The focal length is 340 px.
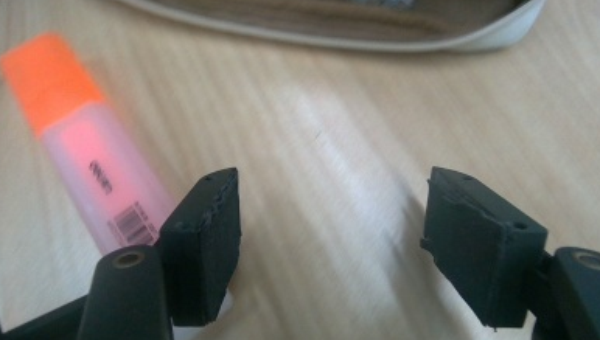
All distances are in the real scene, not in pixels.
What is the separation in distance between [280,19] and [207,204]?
92mm

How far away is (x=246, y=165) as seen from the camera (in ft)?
0.394

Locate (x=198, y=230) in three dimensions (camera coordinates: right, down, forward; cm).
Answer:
(-2.0, 1.2, 6.5)

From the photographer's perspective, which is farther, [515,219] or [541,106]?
[541,106]

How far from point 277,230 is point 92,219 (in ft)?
0.189

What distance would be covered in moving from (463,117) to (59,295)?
14.9 cm

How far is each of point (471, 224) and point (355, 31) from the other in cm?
8.9

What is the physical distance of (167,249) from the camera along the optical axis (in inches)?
2.56

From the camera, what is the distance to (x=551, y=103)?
0.124 meters

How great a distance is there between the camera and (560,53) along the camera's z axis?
0.133 m

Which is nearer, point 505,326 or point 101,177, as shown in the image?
point 505,326

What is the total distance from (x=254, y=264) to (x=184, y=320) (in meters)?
0.040

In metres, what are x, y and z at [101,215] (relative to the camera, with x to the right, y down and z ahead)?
(-0.061, 0.014, 0.104)

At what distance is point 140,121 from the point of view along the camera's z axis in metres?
0.129

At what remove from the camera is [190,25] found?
14.6 centimetres

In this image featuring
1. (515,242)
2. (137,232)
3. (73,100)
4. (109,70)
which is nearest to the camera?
(515,242)

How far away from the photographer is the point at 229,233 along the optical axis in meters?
0.082

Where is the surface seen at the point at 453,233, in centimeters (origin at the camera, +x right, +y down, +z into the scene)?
(3.6, 1.5, 7.8)

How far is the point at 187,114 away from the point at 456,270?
105 millimetres

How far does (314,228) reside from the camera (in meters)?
0.110

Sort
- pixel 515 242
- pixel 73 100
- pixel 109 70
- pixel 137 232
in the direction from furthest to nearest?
pixel 109 70
pixel 73 100
pixel 137 232
pixel 515 242

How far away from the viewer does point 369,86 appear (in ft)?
0.428

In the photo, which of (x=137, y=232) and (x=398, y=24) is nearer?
(x=137, y=232)
